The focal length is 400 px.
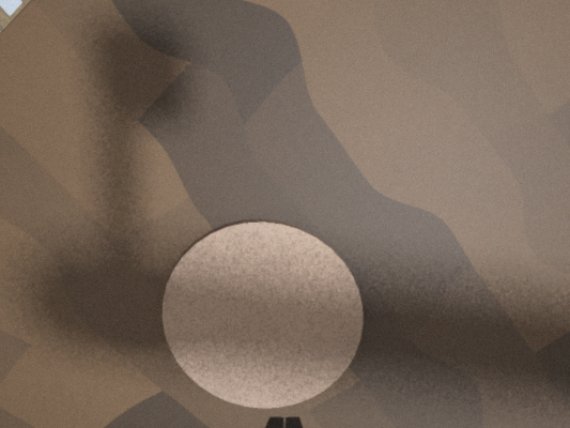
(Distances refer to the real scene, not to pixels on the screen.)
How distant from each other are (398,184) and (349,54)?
0.200 feet

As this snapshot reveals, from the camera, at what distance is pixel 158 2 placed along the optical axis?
0.570ft

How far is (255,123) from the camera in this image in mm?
181

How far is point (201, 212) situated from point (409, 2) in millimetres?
128

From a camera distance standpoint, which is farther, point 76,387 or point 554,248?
point 76,387

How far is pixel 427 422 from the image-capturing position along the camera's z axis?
20.5cm

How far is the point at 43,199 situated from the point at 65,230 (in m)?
0.017

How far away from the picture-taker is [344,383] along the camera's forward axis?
0.668 ft

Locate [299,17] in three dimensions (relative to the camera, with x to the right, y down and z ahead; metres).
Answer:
(0.006, -0.083, 0.171)

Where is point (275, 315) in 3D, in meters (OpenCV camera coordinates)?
(-0.005, 0.049, 0.194)

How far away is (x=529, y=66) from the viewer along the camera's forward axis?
169 millimetres

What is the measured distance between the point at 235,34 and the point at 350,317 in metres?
0.138

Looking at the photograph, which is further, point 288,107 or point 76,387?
point 76,387

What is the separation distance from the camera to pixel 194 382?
20.8 centimetres

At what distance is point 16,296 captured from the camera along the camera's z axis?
0.204 metres

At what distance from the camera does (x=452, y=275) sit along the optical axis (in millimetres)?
189

